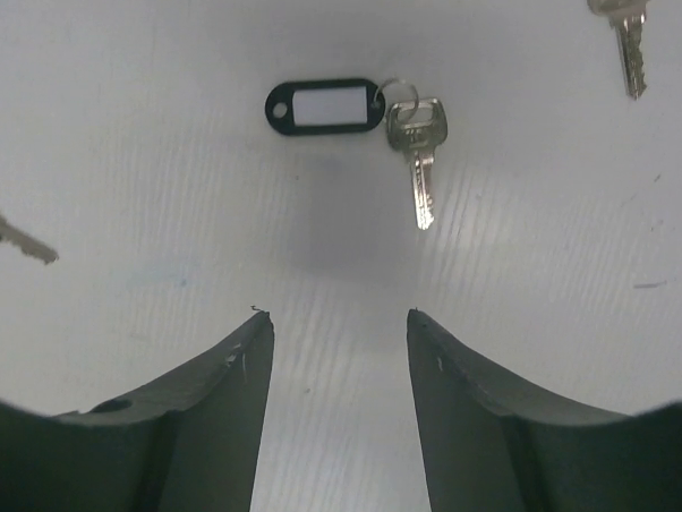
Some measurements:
In this image, the depth of point (530, 274) is roughly 193 millimetres.
In this image, the depth of point (521, 357) is roughly 202 millimetres.
In this image, the depth of point (455, 483) is roughly 83 millimetres.
In this image, the depth of point (307, 241) is roughly 197 millimetres.
In this image, the depth of point (266, 419) is roughly 218 millimetres.
In this image, the depth of point (425, 480) is roughly 220 millimetres.
Straight-line distance, point (307, 241) to point (266, 419): 93 millimetres.
In this image, the depth of point (506, 67) is roughly 176 millimetres.
